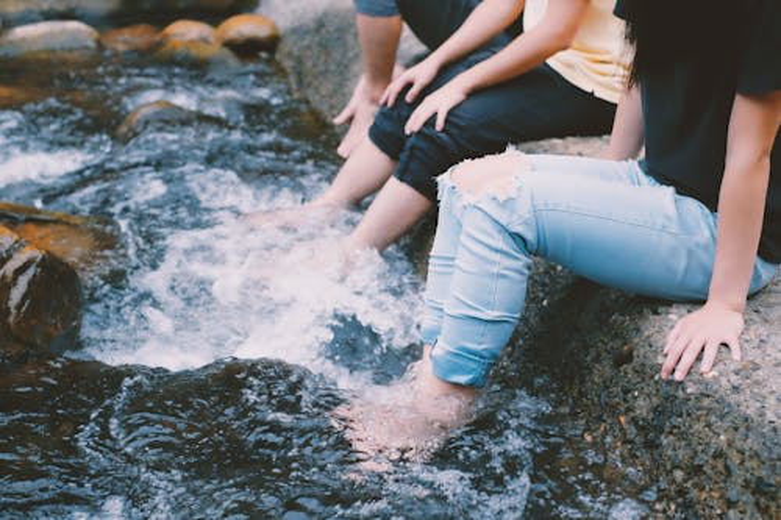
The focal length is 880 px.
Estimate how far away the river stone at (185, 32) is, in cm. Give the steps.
Edge pixels: (161, 31), (216, 35)
Physical size: about 36.4 cm
Size in pixels = sqrt((216 - 161)^2 + (35 - 31)^2) = 55 px
Distance from the camera = focal length * physical size / size in pixels = 880 * 36.4 / 55 = 582.4 cm
